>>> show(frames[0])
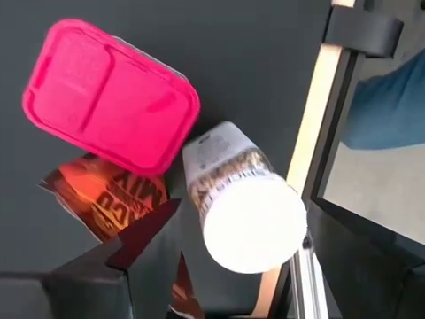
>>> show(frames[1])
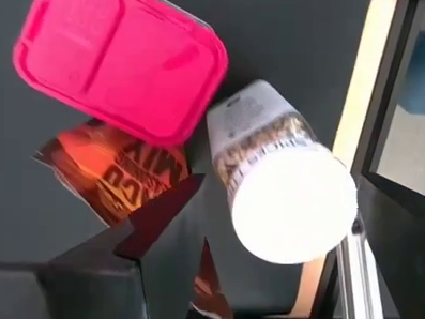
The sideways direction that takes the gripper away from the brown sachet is right.
